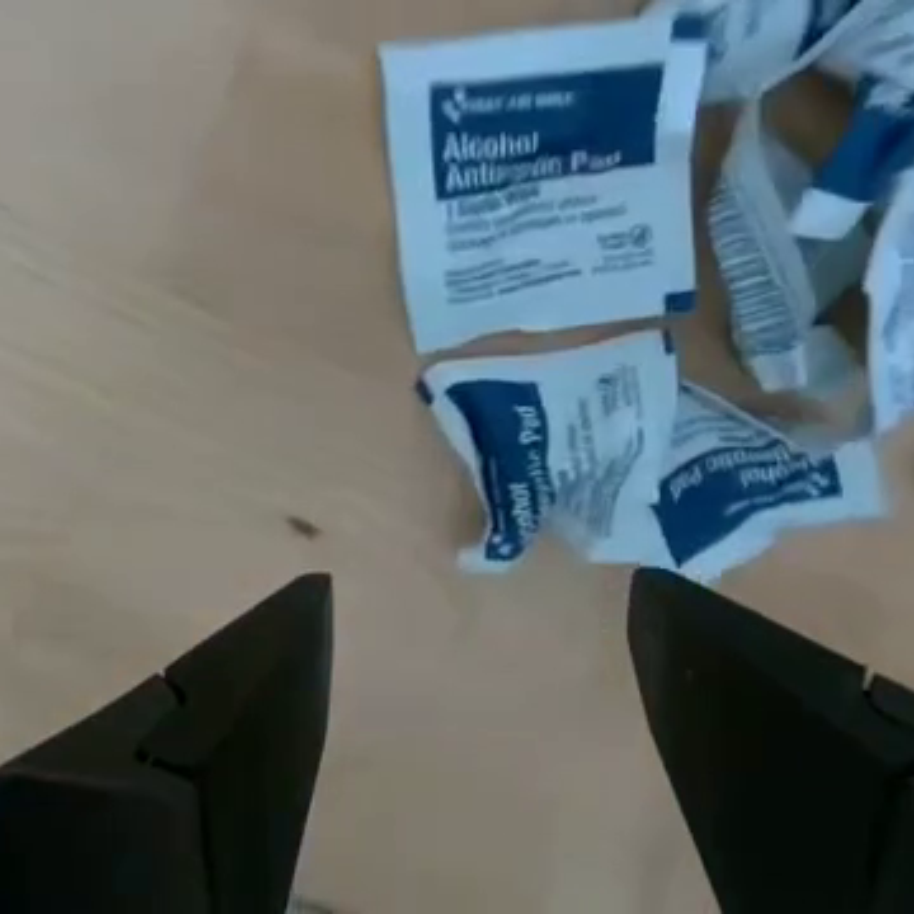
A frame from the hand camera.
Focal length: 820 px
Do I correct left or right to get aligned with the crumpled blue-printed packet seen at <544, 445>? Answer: right
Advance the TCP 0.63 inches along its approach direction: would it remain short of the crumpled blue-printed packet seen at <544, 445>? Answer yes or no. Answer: Yes.
